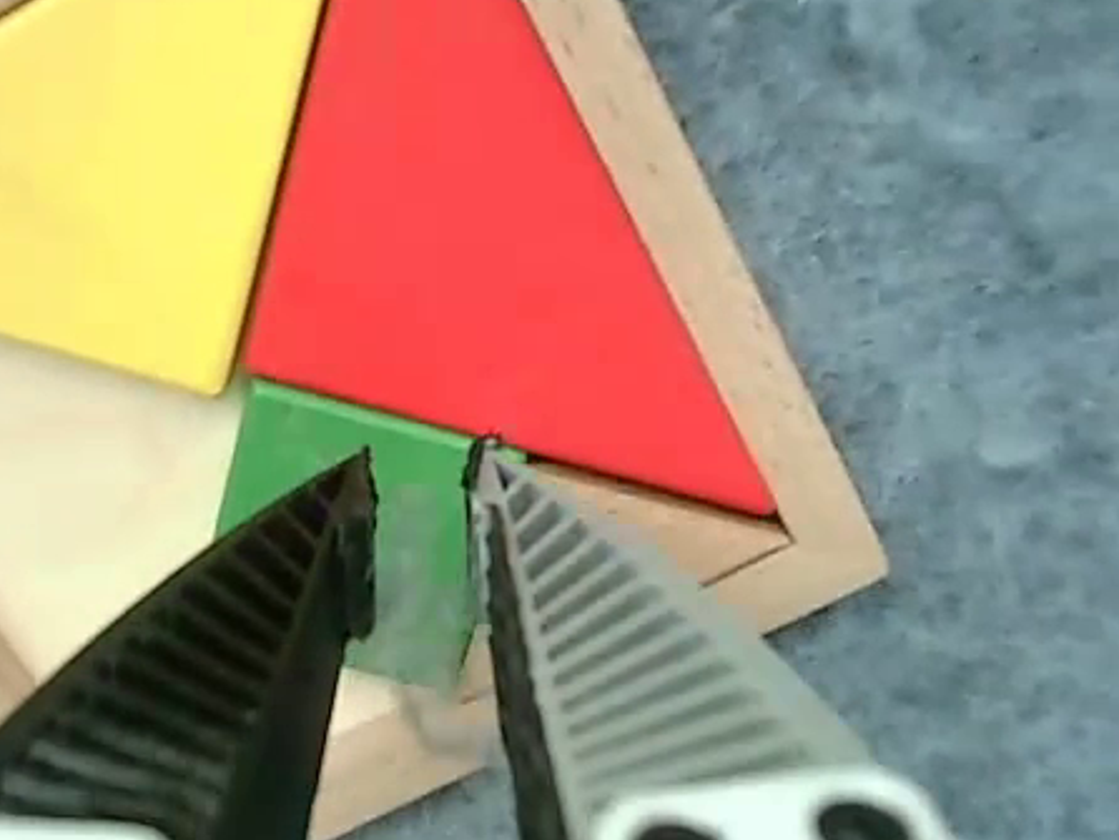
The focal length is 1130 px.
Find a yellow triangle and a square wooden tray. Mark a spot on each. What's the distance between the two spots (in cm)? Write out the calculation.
Yellow triangle: at (63, 146), depth ≈ 13.1 cm
Square wooden tray: at (633, 56), depth ≈ 12.6 cm
Gap across the image ≈ 6.6 cm
Depth gap = 13.1 − 12.6 = 0.5 cm
Straight-line distance = √(gap across the image² + depth gap²) = √(6.6² + 0.5²) = 6.6 cm
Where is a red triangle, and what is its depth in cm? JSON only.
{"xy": [460, 201], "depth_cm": 13.1}
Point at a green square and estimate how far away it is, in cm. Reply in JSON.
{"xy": [289, 457], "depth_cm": 14.1}
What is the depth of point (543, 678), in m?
0.093
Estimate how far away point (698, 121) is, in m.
0.137
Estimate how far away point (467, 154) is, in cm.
13.0
